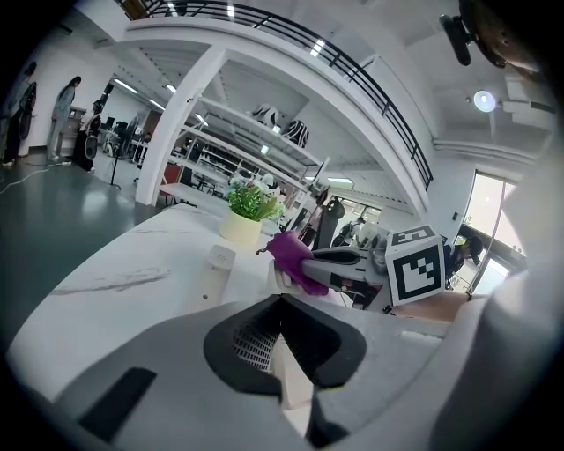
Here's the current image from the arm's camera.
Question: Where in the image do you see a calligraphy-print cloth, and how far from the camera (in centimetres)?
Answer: I can't find the calligraphy-print cloth in this picture.

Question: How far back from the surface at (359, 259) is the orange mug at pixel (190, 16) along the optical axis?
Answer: I don't see any orange mug in this image.

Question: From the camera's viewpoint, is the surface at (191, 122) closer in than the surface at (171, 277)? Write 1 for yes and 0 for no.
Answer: 0

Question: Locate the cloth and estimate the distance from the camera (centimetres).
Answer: (289, 254), 22.2 centimeters

